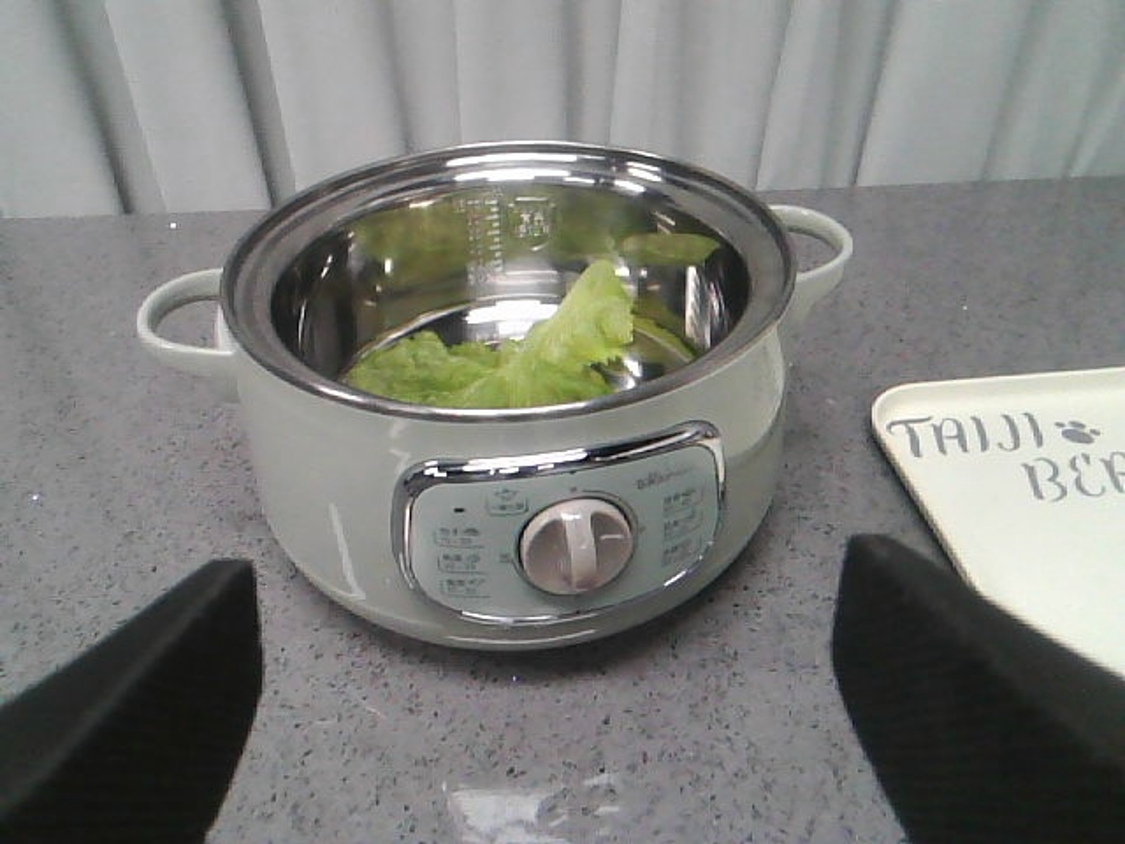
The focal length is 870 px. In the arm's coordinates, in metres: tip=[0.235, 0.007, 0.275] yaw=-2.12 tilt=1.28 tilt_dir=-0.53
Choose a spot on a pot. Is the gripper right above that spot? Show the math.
Pot: at (552, 526)
Spot straight below the gripper: below the picture
Offset right in the picture: about 0.003 m
Offset up in the picture: about 0.120 m
Picture right, in the arm's axes = (cos(yaw), sin(yaw)) = (cos(-2.12), sin(-2.12)) = (-0.522, -0.853)
Picture up, in the arm's axes = (-sin(yaw), cos(yaw)) = (0.853, -0.522)
Move = offset right * picture right + offset up * picture up = 0.003 * (-0.522, -0.853) + 0.120 * (0.853, -0.522) = (0.101, -0.065) m
Goal = tip + move = (0.235, 0.007) + (0.101, -0.065) = (0.336, -0.058) m
Distance to move = sqrt(0.101^2 + (-0.065)^2) = 0.120 m
Lined up (within 0.02 m)? 0.120 >= 0.02, so no
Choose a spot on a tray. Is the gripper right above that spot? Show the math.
Tray: at (1009, 461)
Spot straight below the gripper: below the picture
Offset right in the picture: about 0.235 m
Offset up in the picture: about 0.245 m
Picture right, in the arm's axes = (cos(yaw), sin(yaw)) = (cos(-2.12), sin(-2.12)) = (-0.522, -0.853)
Picture up, in the arm's axes = (-sin(yaw), cos(yaw)) = (0.853, -0.522)
Move = offset right * picture right + offset up * picture up = 0.235 * (-0.522, -0.853) + 0.245 * (0.853, -0.522) = (0.086, -0.328) m
Goal = tip + move = (0.235, 0.007) + (0.086, -0.328) = (0.321, -0.321) m
Distance to move = sqrt(0.086^2 + (-0.328)^2) = 0.339 m
Lined up (within 0.02 m)? 0.339 >= 0.02, so no
